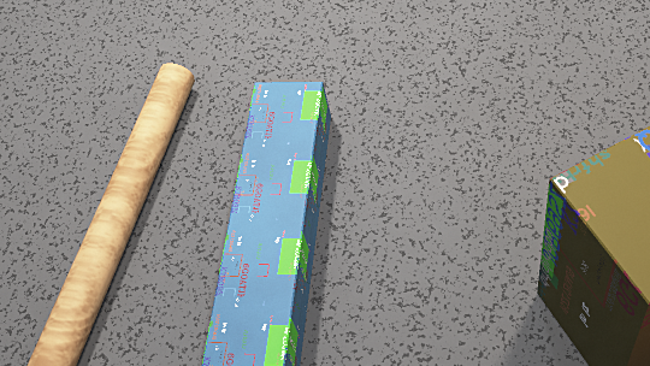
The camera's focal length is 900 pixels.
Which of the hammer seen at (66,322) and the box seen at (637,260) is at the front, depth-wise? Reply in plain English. Of the two, the hammer seen at (66,322) and the box seen at (637,260), the one nearest the camera is the box.
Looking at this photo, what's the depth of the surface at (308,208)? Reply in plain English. From the viewpoint of this photo, the surface at (308,208) is 53 cm away.
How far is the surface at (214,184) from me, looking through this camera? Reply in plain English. The depth of the surface at (214,184) is 59 cm.
